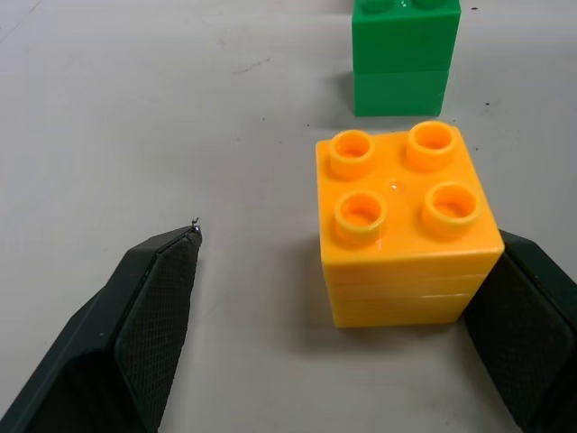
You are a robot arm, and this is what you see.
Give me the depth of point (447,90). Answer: Approximately 13.3 centimeters.
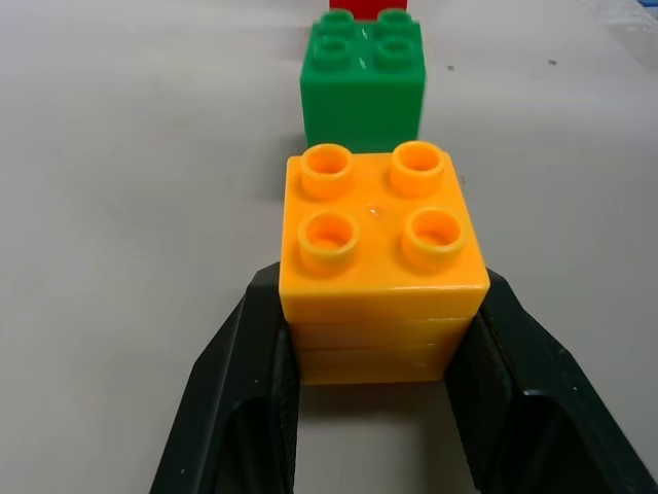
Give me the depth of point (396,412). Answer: Approximately 8.2 centimeters.
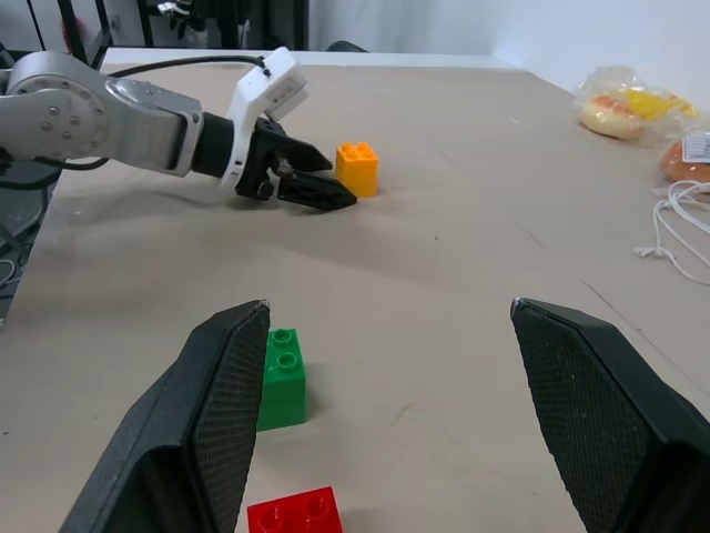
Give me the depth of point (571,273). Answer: Approximately 34.5 centimeters.
